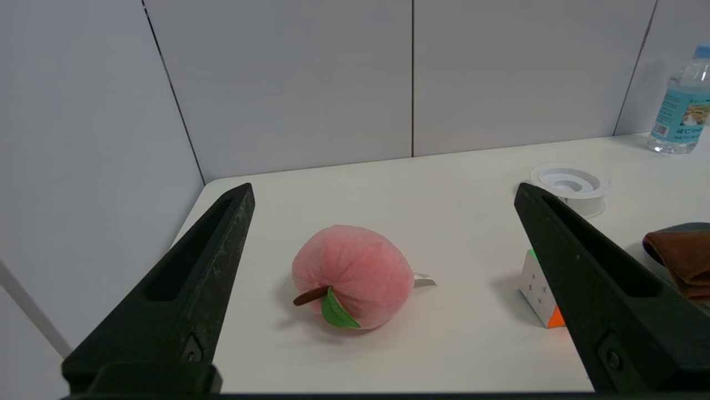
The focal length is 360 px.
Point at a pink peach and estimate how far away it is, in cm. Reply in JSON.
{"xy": [352, 275], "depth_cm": 32.4}
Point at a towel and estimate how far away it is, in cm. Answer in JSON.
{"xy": [679, 257], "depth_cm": 34.8}
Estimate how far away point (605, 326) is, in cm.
7.9
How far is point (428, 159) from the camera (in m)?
0.683
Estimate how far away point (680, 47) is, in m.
0.611
